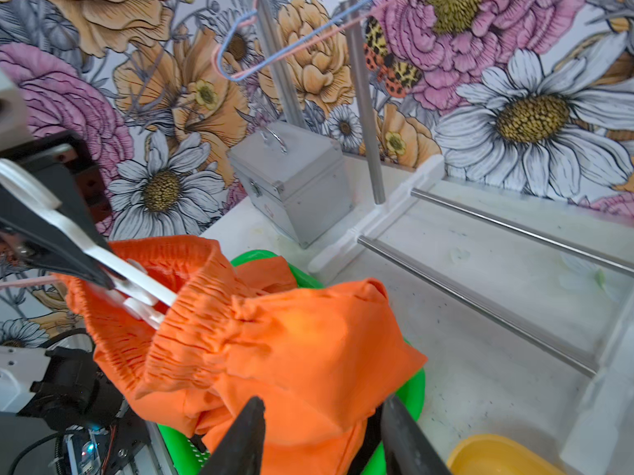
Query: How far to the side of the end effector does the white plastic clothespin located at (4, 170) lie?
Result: It comes to 17.4 centimetres left.
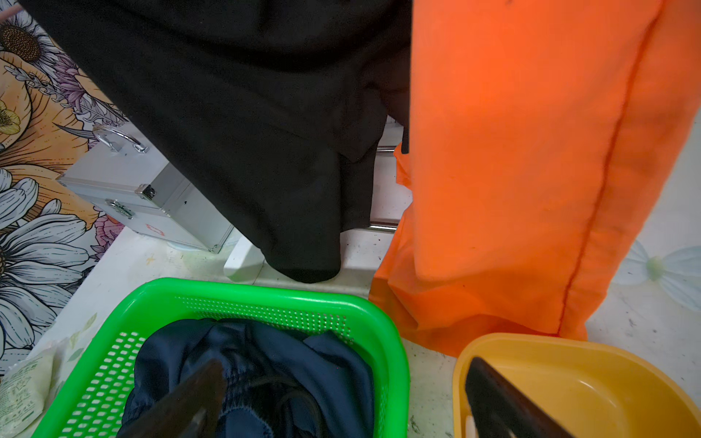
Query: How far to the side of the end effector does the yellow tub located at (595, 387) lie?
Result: It comes to 23.8 centimetres right.
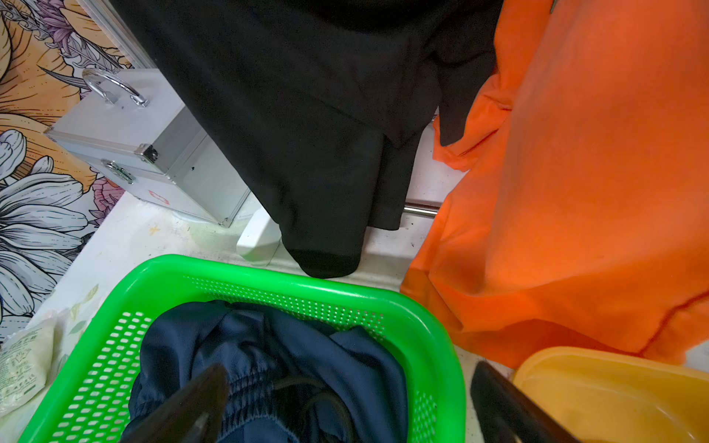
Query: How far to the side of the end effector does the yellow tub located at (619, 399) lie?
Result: It comes to 23.7 centimetres right.
